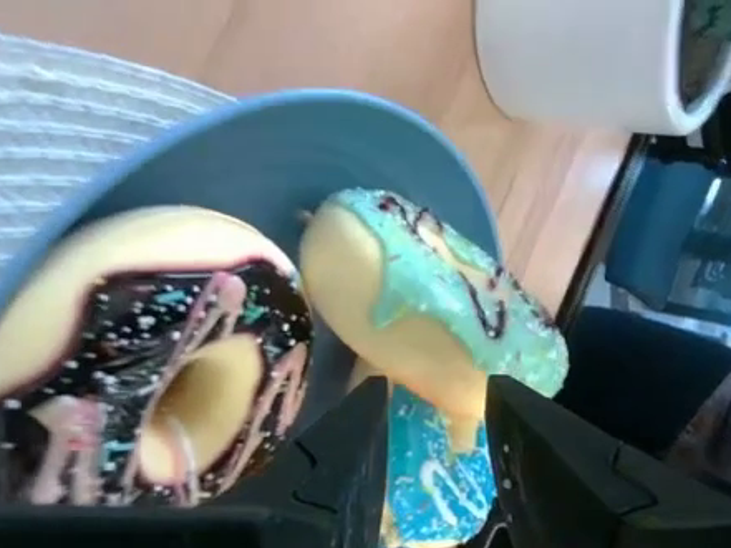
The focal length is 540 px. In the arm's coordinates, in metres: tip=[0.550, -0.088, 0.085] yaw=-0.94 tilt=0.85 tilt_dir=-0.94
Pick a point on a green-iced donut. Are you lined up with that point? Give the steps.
Green-iced donut: at (441, 298)
Where the gripper would land if lowered straight down: (297, 345)
Error right in the image ≈ 0.021 m
Error up in the image ≈ 0.013 m
Image right, in the arm's axes = (cos(yaw), sin(yaw)) = (cos(-0.94), sin(-0.94)) = (0.590, -0.808)
Image up, in the arm's axes = (-sin(yaw), cos(yaw)) = (0.808, 0.590)
Move = error right · image right + error up · image up = 0.021 · (0.590, -0.808) + 0.013 · (0.808, 0.590) = (0.023, -0.009) m
Target = tip + move = (0.550, -0.088) + (0.023, -0.009) = (0.573, -0.097) m
Length of the move = √(0.023² + (-0.009)²) = 0.025 m
Lined up (within 0.02 m)? 0.025 ≥ 0.02, so no
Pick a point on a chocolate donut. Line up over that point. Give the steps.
Chocolate donut: at (153, 398)
Where the gripper would land if lowered straight down: (297, 345)
Error right in the image ≈ -0.039 m
Error up in the image ≈ 0.004 m
Image right, in the arm's axes = (cos(yaw), sin(yaw)) = (cos(-0.94), sin(-0.94)) = (0.590, -0.808)
Image up, in the arm's axes = (-sin(yaw), cos(yaw)) = (0.808, 0.590)
Move = error right · image right + error up · image up = -0.039 · (0.590, -0.808) + 0.004 · (0.808, 0.590) = (-0.020, 0.034) m
Target = tip + move = (0.550, -0.088) + (-0.020, 0.034) = (0.530, -0.054) m
Length of the move = √((-0.020)² + 0.034²) = 0.039 m
Lined up before moving (within 0.02 m)? 0.039 ≥ 0.02, so no
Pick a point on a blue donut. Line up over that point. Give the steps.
Blue donut: at (425, 482)
Where the gripper would land if lowered straight down: (297, 345)
Error right in the image ≈ 0.031 m
Error up in the image ≈ -0.051 m
Image right, in the arm's axes = (cos(yaw), sin(yaw)) = (cos(-0.94), sin(-0.94)) = (0.590, -0.808)
Image up, in the arm's axes = (-sin(yaw), cos(yaw)) = (0.808, 0.590)
Move = error right · image right + error up · image up = 0.031 · (0.590, -0.808) + (-0.051) · (0.808, 0.590) = (-0.023, -0.055) m
Target = tip + move = (0.550, -0.088) + (-0.023, -0.055) = (0.527, -0.143) m
Length of the move = √((-0.023)² + (-0.055)²) = 0.060 m
Lined up before moving (within 0.02 m)? 0.060 ≥ 0.02, so no
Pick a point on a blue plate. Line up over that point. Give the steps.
Blue plate: at (335, 151)
Where the gripper would land if lowered straight down: (297, 345)
Error right in the image ≈ 0.024 m
Error up in the image ≈ 0.045 m
Image right, in the arm's axes = (cos(yaw), sin(yaw)) = (cos(-0.94), sin(-0.94)) = (0.590, -0.808)
Image up, in the arm's axes = (-sin(yaw), cos(yaw)) = (0.808, 0.590)
Move = error right · image right + error up · image up = 0.024 · (0.590, -0.808) + 0.045 · (0.808, 0.590) = (0.051, 0.007) m
Target = tip + move = (0.550, -0.088) + (0.051, 0.007) = (0.601, -0.081) m
Length of the move = √(0.051² + 0.007²) = 0.051 m
Lined up before moving (within 0.02 m)? 0.051 ≥ 0.02, so no
